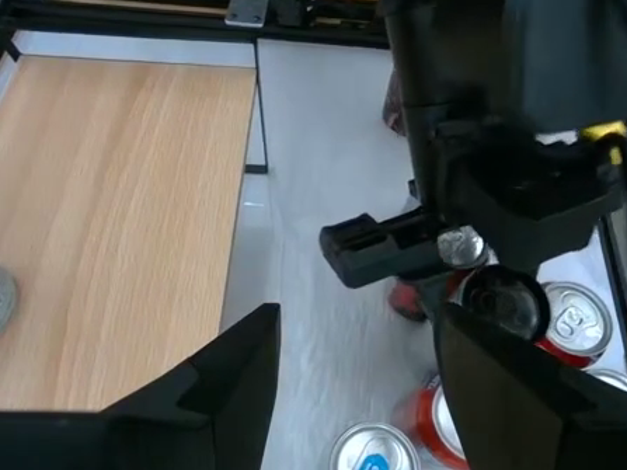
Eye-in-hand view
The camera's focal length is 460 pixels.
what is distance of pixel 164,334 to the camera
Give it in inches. 11 inches
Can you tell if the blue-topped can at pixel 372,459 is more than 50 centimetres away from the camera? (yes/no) No
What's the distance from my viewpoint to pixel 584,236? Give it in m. 0.20 metres
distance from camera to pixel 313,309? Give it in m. 0.44 metres
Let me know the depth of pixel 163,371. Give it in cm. 26 centimetres
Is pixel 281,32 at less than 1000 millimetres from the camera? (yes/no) Yes
